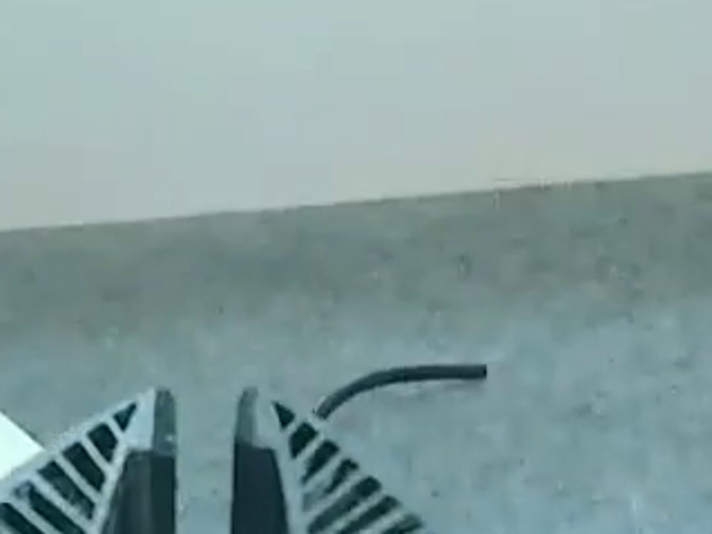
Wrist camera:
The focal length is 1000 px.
| measured depth of the spot at pixel <14, 530> | 0.096 metres |
| the spot at pixel <496, 510> depth estimate | 0.288 metres |
| the spot at pixel <518, 396> to the spot at pixel <14, 530> dist | 0.246 metres |
| depth margin the spot at pixel <411, 70> over the spot at pixel <146, 349> | 0.082 metres |
| the spot at pixel <63, 110> to the spot at pixel <61, 121> dist | 0.006 metres |
| the spot at pixel <518, 396> depth from viewpoint | 0.327 metres |
